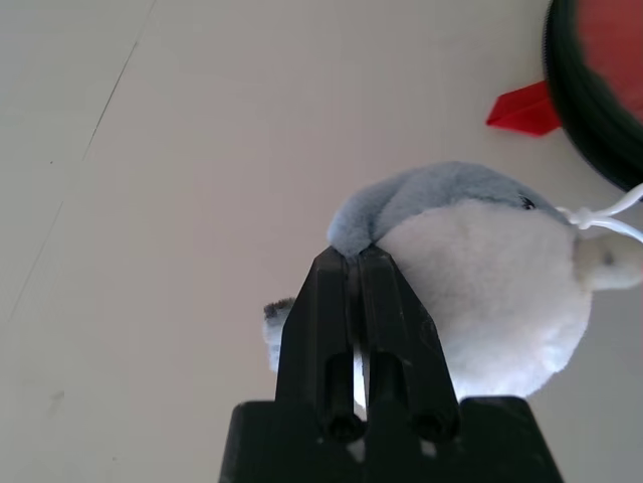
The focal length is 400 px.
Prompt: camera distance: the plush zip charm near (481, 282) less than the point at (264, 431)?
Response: No.

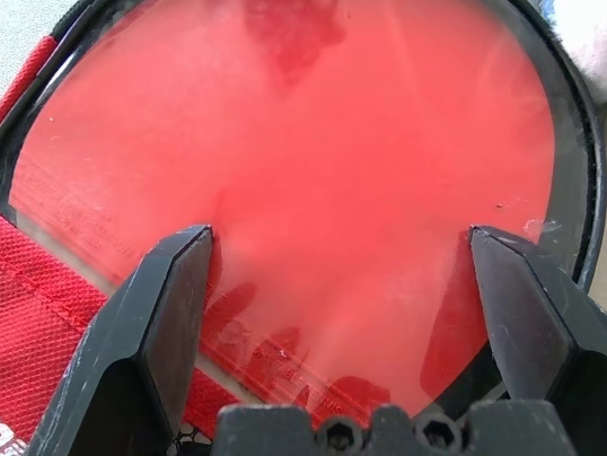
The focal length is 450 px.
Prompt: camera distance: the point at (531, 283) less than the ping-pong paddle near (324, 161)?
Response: Yes.

